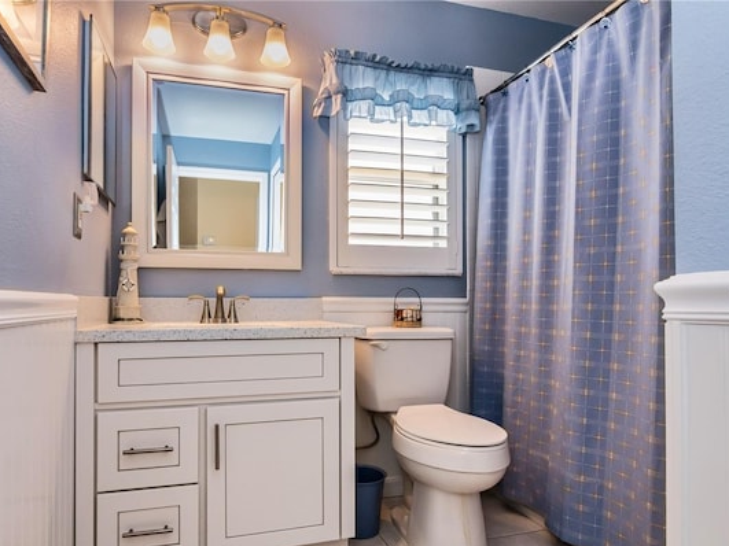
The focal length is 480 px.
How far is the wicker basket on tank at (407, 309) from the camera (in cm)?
215.0
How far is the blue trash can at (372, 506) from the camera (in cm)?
180.8
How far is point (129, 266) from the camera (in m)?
1.80
